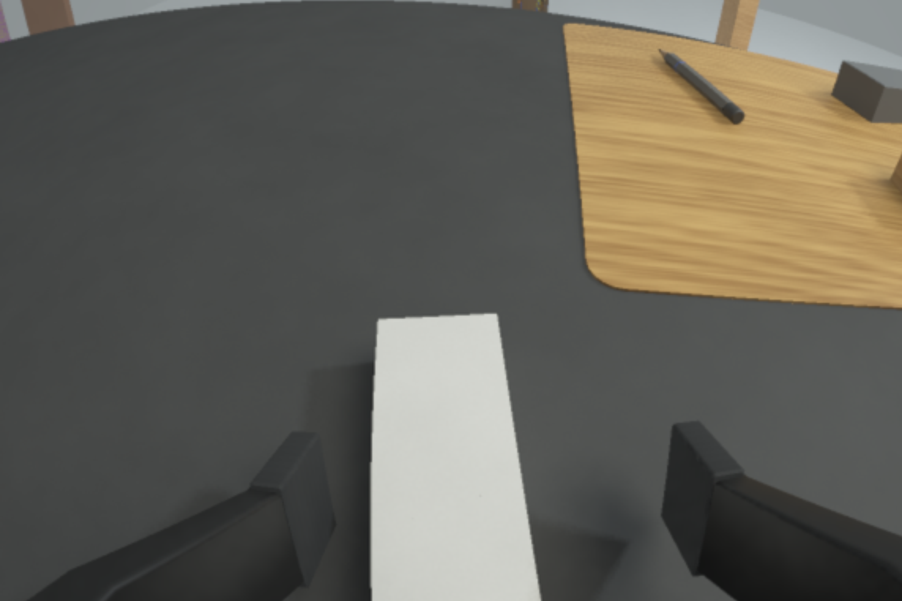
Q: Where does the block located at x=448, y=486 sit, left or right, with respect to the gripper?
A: left
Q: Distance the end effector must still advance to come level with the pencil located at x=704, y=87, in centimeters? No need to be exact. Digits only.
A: 22
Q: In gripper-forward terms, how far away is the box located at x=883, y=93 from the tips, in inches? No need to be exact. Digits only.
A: 8
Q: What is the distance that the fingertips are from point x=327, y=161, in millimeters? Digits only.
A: 177
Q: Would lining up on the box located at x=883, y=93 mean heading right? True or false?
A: True
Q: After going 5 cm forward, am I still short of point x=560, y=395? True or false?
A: False
